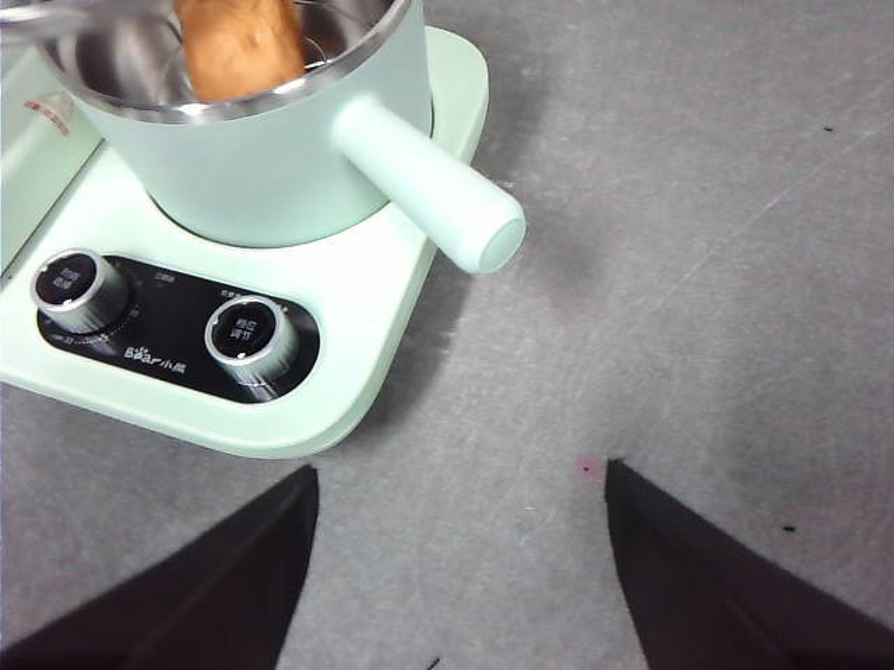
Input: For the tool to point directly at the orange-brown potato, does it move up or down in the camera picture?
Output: Up.
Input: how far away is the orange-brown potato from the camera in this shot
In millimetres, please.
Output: 261 mm.
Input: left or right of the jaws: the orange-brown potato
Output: Left.
